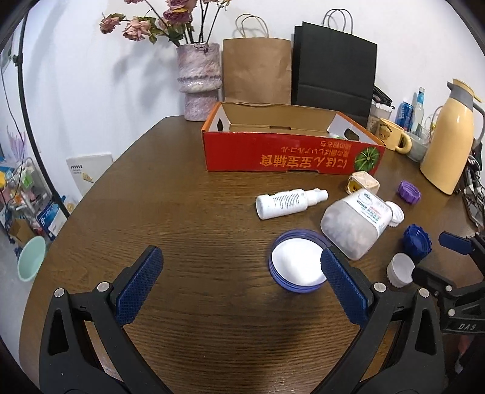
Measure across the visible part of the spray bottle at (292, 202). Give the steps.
True size ~ 2.7 cm
Opposite edges: (290, 190), (294, 213)
Apparent size = sqrt((294 - 290)**2 + (213 - 190)**2) = 23 px
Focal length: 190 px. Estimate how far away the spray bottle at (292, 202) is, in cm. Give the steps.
Distance from the camera = focal length * true size / apparent size = 190 * 2.7 / 23 = 22.3 cm
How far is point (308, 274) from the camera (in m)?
0.160
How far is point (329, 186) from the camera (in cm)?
27.6
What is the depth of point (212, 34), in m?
0.430
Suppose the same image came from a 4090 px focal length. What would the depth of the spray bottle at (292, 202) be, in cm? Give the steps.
Distance from the camera = focal length * true size / apparent size = 4090 * 2.7 / 23 = 480.1 cm
